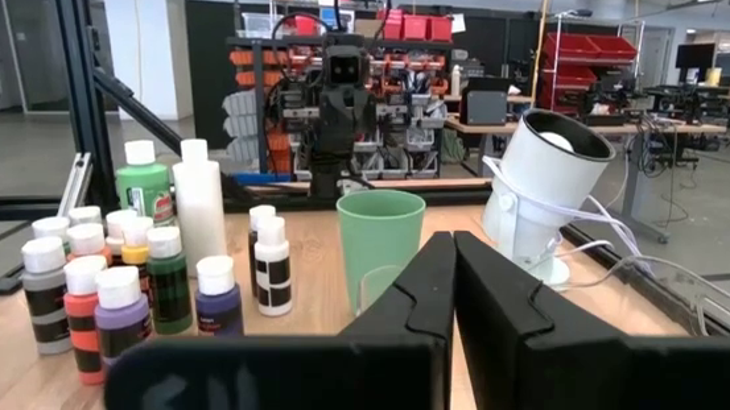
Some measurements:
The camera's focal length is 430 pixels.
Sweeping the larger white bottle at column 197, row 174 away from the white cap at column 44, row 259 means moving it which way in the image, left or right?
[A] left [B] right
B
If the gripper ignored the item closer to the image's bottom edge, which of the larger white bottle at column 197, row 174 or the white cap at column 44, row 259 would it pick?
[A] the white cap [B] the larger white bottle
B
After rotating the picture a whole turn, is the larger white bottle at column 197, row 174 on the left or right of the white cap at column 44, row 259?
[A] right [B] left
A
